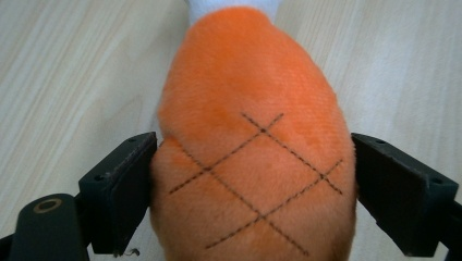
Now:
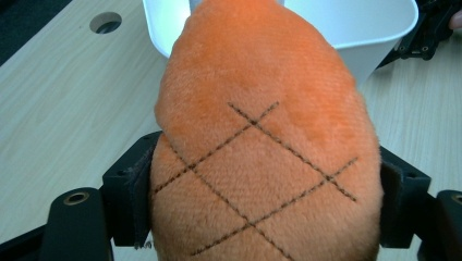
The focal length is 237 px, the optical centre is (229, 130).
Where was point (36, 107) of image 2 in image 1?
out of view
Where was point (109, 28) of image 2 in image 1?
out of view
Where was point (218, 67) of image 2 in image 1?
moved
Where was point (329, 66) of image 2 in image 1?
moved
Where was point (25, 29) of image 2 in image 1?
out of view
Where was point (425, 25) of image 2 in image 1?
out of view
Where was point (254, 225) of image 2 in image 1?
moved
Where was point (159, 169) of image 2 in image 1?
moved
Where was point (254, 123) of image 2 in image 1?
moved
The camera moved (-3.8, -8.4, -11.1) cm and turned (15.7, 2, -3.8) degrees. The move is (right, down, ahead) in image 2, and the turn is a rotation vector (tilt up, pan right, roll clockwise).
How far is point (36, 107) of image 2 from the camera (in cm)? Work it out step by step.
Same point in image 1: out of view, so can't triangulate
Depth ≈ 30.1 cm
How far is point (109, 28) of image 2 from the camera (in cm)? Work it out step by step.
Same point in image 1: out of view, so can't triangulate
Depth ≈ 38.0 cm
